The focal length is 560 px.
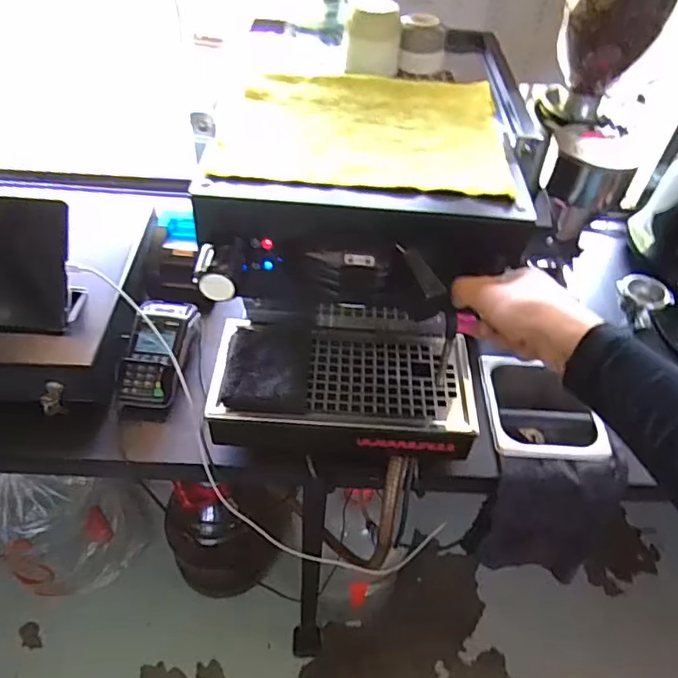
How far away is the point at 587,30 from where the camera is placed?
0.721m

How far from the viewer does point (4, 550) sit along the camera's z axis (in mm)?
1253

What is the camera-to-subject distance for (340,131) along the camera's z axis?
0.569 metres

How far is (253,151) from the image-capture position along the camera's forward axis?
532mm

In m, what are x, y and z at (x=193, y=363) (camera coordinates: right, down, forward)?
(-0.213, 0.036, 0.821)

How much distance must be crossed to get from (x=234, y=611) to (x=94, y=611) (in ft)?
1.223

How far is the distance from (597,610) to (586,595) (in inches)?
1.71

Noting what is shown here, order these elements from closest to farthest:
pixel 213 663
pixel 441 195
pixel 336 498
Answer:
pixel 441 195
pixel 336 498
pixel 213 663

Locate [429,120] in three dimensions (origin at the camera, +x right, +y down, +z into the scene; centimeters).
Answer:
(9.7, -23.4, 60.2)

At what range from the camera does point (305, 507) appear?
103.8 centimetres

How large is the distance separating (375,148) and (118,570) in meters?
1.424

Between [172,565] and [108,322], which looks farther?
[172,565]

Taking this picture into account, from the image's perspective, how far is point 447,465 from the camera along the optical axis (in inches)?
30.16

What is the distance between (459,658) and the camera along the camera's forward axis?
1453 millimetres

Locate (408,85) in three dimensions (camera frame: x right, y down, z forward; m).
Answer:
(0.079, -0.290, 0.643)

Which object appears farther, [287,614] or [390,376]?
[287,614]

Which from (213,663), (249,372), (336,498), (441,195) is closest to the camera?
(441,195)

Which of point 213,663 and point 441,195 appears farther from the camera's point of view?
point 213,663

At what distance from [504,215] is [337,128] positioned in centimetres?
19.5

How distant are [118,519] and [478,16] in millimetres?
1445

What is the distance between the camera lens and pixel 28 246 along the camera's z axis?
1.453m

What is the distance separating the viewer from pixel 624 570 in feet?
5.125

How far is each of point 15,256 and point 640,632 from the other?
189.0 cm
